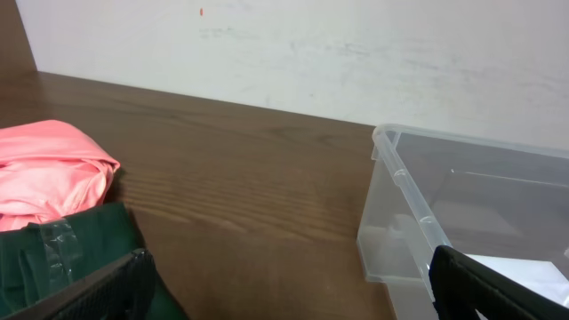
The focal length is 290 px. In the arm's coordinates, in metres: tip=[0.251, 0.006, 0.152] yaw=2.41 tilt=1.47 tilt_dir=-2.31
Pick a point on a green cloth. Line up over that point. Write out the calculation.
Green cloth: pixel (36, 275)
Going straight down, the gripper lands: below the image
Error right in the image ≈ -0.151 m
Error up in the image ≈ 0.058 m
Image right, in the arm's axes = (cos(yaw), sin(yaw)) = (cos(2.41), sin(2.41)) = (-0.744, 0.668)
Image up, in the arm's axes = (-sin(yaw), cos(yaw)) = (-0.668, -0.744)
Move = error right × image right + error up × image up = -0.151 × (-0.744, 0.668) + 0.058 × (-0.668, -0.744) = (0.074, -0.144) m
Goal = tip + move = (0.251, 0.006) + (0.074, -0.144) = (0.325, -0.138) m
Distance to move = √(0.074² + (-0.144)²) = 0.162 m
Lined up before the move (within 0.02 m)? 0.162 ≥ 0.02, so no
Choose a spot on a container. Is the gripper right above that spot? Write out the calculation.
Container: pixel (468, 194)
Going straight down, the gripper lands: below the image
Error right in the image ≈ 0.224 m
Error up in the image ≈ 0.193 m
Image right, in the arm's axes = (cos(yaw), sin(yaw)) = (cos(2.41), sin(2.41)) = (-0.744, 0.668)
Image up, in the arm's axes = (-sin(yaw), cos(yaw)) = (-0.668, -0.744)
Move = error right × image right + error up × image up = 0.224 × (-0.744, 0.668) + 0.193 × (-0.668, -0.744) = (-0.296, 0.006) m
Goal = tip + move = (0.251, 0.006) + (-0.296, 0.006) = (-0.045, 0.012) m
Distance to move = √((-0.296)² + 0.006²) = 0.296 m
Lined up (within 0.02 m)? 0.296 ≥ 0.02, so no
